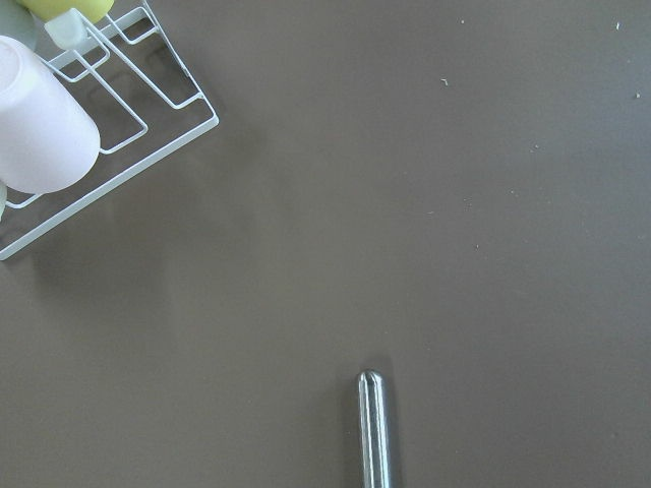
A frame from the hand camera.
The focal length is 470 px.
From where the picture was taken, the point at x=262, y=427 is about 39 cm away.
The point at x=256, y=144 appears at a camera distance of 42 cm.
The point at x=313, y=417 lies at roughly 39 cm from the camera.
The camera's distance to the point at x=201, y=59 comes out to 44 cm.
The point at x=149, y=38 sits 44 cm from the camera.
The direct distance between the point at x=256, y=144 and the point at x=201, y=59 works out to 10 cm.
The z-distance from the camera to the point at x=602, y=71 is 44 cm.
